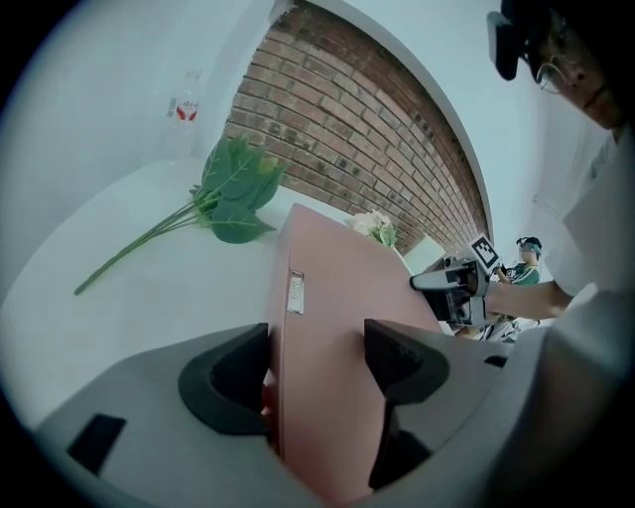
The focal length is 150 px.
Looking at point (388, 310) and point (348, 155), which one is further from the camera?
point (348, 155)

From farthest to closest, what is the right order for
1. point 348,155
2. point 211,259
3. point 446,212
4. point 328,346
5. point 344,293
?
point 446,212 → point 348,155 → point 211,259 → point 344,293 → point 328,346

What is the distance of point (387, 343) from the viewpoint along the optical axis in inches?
2.53

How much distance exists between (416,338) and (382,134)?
79.8cm

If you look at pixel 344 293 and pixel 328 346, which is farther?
pixel 344 293

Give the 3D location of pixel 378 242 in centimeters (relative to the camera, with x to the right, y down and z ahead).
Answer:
(9.5, -1.5, 22.0)

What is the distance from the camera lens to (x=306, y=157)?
1.864ft

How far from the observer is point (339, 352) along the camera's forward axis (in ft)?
0.267

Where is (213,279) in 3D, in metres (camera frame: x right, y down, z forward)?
(-0.112, 0.030, 0.144)

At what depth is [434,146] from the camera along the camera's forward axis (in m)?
0.605

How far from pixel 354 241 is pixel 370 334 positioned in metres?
0.110

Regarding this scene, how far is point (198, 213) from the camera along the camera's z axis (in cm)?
17.4

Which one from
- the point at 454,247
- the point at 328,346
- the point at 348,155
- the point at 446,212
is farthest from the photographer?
the point at 454,247

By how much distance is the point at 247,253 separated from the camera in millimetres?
192

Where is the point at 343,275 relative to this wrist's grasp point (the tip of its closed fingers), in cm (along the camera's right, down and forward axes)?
(1.5, -3.4, 1.6)

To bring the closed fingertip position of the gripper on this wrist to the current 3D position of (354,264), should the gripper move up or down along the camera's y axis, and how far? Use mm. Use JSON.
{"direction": "up", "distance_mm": 42}

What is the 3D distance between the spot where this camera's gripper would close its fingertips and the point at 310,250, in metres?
0.059

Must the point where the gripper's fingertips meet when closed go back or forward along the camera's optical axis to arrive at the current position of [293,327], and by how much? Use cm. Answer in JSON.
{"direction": "back", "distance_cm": 2.9}

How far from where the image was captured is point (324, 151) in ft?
1.857

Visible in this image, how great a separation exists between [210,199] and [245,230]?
2.54 inches

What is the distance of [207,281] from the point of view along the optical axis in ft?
0.454

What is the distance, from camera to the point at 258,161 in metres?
0.180

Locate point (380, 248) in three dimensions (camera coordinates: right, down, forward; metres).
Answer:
(0.091, -0.005, 0.205)

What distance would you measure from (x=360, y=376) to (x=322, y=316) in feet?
0.152

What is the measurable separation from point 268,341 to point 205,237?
0.546ft

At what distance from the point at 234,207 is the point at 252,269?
0.278 ft

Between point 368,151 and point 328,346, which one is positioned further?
point 368,151
